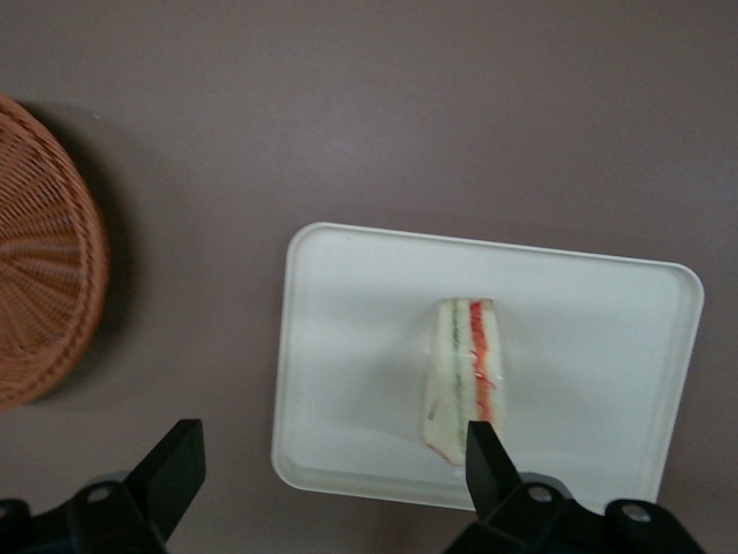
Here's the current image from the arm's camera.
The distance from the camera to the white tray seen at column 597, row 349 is 41.9 centimetres.
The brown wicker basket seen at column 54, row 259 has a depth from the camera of 41.1 centimetres.
